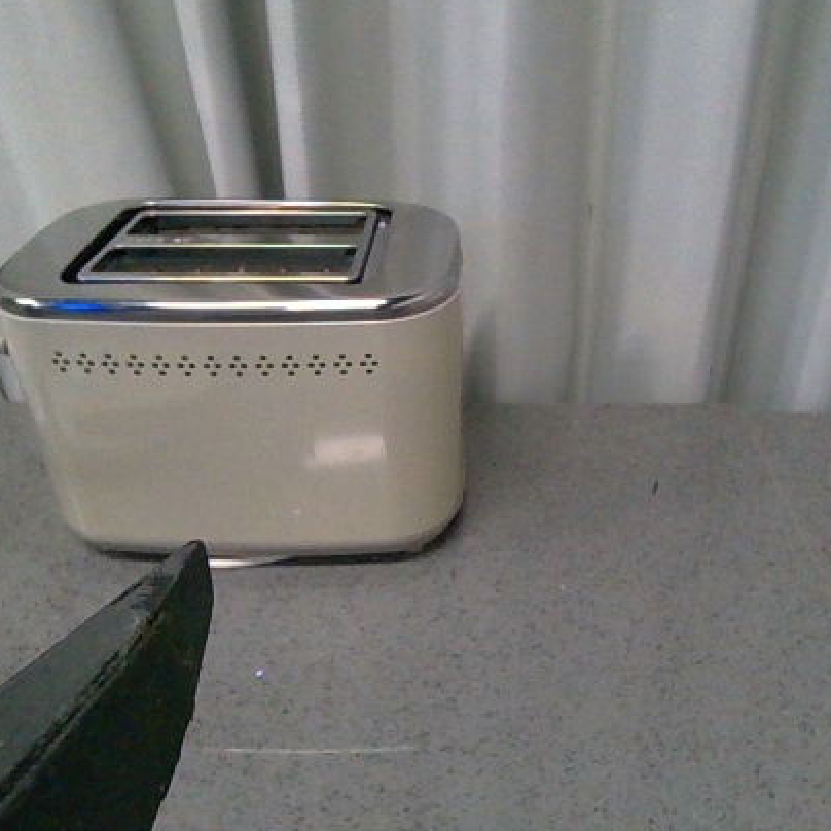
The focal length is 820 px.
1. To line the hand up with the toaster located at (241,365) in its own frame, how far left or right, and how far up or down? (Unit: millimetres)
To center the toaster located at (241,365) on the tool axis, the gripper moves 123 millimetres to the left and 133 millimetres down.
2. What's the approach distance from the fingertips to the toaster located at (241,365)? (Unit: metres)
The forward distance from the fingertips along the approach axis to the toaster located at (241,365) is 0.290 metres.
